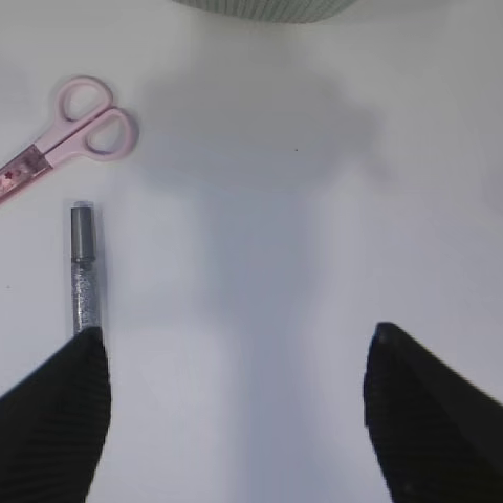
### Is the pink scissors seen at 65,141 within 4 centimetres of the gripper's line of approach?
no

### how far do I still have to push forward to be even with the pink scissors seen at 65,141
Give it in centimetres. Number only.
20.7

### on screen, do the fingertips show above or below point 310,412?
above

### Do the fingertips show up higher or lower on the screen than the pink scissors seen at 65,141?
lower

